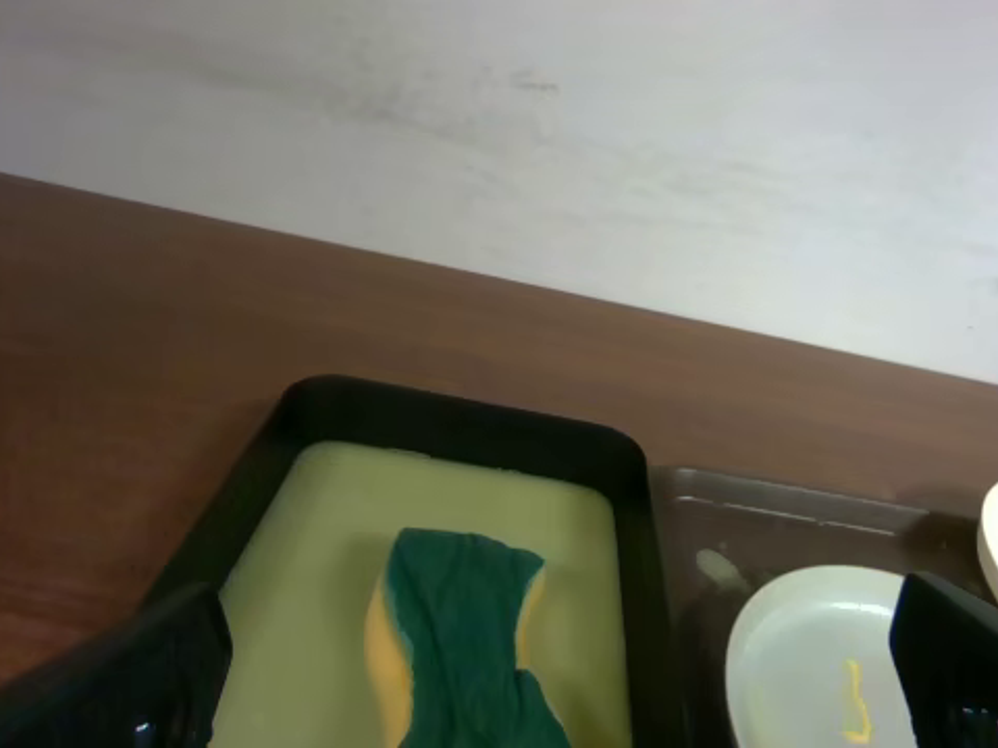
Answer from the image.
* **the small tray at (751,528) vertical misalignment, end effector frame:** 7.1 inches down
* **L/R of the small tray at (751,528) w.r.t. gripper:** Right
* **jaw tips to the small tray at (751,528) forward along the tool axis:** 9.5 inches
